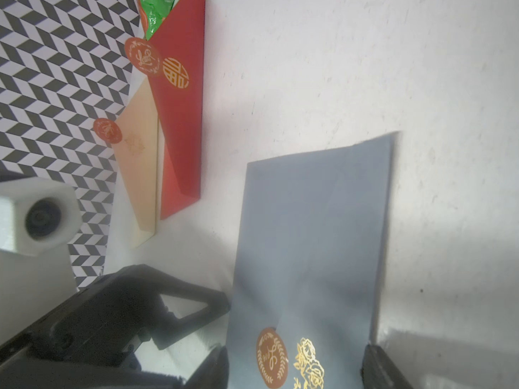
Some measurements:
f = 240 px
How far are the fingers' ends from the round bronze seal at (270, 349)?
47 millimeters.

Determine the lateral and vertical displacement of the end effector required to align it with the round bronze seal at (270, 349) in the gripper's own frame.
Left: 7 millimeters, down: 36 millimeters.

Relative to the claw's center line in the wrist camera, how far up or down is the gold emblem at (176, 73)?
Up: 104 millimeters.

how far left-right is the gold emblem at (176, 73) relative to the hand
Left: 99 millimeters.

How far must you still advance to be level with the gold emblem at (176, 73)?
187 millimeters.

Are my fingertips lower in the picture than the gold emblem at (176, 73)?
Yes.

